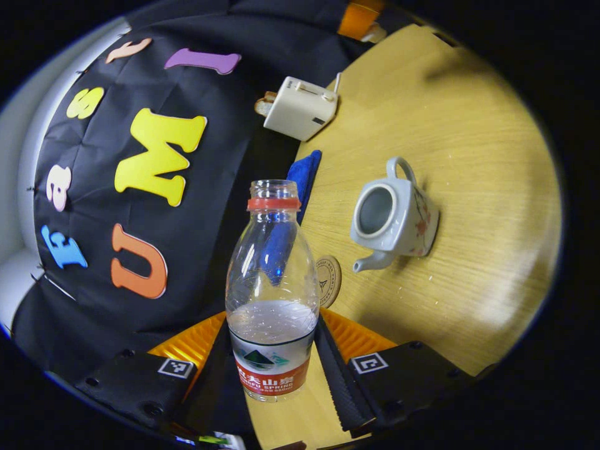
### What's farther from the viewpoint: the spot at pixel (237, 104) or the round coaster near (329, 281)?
Looks like the spot at pixel (237, 104).

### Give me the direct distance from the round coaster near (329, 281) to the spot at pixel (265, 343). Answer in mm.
My estimate is 218mm.

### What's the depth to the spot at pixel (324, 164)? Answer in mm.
466mm.

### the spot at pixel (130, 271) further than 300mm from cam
yep

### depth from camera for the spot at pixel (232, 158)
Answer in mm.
Maybe 591mm.

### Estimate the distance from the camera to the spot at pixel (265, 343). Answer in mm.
About 93mm from the camera.

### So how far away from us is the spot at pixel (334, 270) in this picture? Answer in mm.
It's about 299mm away.

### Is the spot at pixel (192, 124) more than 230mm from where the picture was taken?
yep

